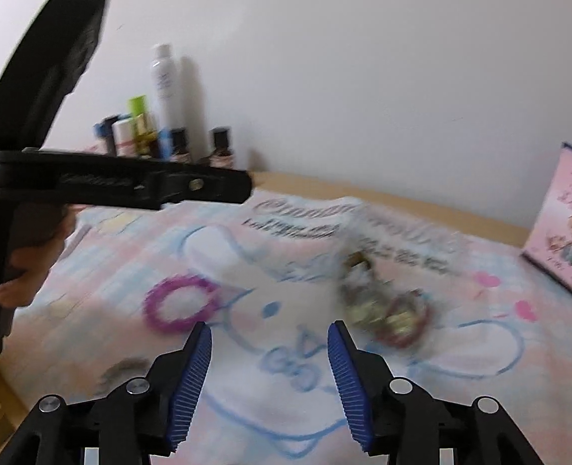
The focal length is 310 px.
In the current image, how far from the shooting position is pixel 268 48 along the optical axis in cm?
43.0

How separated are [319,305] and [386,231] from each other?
0.152 metres

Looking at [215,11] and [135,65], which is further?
[135,65]

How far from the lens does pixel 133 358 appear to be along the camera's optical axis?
0.200 meters

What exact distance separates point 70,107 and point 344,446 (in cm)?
92.5

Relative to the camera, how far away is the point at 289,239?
0.343 meters

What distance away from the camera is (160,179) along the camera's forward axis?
0.116 metres

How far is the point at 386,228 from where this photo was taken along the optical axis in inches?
14.09

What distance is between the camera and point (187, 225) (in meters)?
0.369

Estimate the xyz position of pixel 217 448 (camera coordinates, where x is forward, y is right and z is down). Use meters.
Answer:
(0.146, -0.039, 0.127)

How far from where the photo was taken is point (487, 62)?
315mm

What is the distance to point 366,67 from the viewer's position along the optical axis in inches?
15.53

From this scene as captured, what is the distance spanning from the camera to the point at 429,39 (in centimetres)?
33.6

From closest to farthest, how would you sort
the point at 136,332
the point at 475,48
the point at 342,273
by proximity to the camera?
the point at 136,332, the point at 342,273, the point at 475,48

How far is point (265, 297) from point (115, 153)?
0.455 meters

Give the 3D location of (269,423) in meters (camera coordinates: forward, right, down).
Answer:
(0.165, -0.009, 0.117)

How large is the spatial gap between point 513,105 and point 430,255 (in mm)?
268

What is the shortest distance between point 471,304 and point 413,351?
0.093 meters

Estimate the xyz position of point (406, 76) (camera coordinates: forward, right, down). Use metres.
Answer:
(0.378, 0.174, -0.224)

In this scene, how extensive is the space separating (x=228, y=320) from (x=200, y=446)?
0.363 ft

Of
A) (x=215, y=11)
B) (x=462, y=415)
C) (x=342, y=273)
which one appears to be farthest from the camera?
(x=215, y=11)

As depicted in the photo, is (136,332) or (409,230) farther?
(409,230)
